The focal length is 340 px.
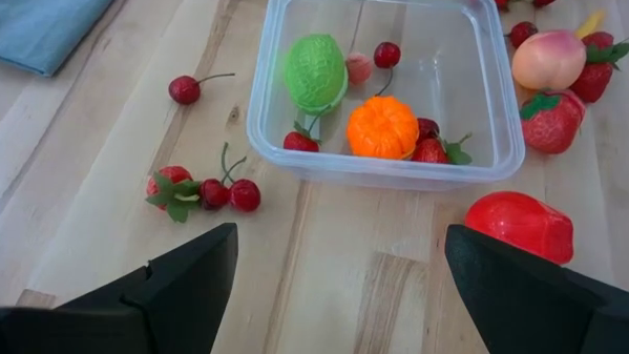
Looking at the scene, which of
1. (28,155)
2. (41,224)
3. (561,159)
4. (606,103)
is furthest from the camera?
(606,103)

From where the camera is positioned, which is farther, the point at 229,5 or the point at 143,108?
the point at 229,5

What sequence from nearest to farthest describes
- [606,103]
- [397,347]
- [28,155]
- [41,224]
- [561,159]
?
[397,347], [41,224], [28,155], [561,159], [606,103]

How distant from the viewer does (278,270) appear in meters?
0.235

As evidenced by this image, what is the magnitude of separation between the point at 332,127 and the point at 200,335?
0.220m

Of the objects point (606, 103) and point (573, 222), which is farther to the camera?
point (606, 103)

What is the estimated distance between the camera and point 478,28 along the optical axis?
25.8cm

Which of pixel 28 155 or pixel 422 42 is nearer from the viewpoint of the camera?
pixel 28 155

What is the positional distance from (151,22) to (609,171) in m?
0.426

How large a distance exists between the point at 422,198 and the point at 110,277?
0.230m

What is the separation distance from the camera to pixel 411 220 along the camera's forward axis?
254 millimetres

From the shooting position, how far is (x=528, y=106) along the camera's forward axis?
27.2 centimetres

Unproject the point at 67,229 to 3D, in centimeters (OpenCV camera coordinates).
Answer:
(-17.6, 3.7, 23.9)

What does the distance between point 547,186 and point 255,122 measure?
0.235m

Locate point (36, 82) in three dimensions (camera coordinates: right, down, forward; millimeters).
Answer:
(-239, -81, 287)

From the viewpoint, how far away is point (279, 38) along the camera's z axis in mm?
243

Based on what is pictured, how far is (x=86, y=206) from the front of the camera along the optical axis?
0.246 m

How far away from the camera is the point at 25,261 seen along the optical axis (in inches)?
9.00

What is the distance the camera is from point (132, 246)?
0.776ft

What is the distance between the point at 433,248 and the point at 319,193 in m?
0.092

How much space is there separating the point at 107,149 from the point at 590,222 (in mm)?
380

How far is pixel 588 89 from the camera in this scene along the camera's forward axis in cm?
29.7

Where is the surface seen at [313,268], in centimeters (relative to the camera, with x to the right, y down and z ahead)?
(-0.1, 6.4, 23.6)
